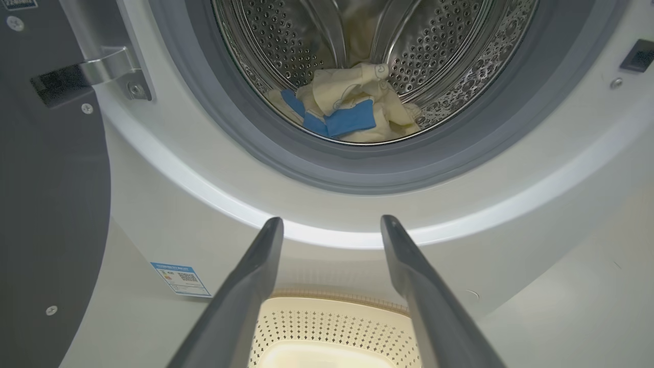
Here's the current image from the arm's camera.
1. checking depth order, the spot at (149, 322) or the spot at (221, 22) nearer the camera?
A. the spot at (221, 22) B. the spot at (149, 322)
A
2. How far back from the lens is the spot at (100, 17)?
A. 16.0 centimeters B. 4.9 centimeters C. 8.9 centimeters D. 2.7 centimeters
A
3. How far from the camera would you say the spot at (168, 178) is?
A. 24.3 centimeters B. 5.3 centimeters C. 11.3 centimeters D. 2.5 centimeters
A
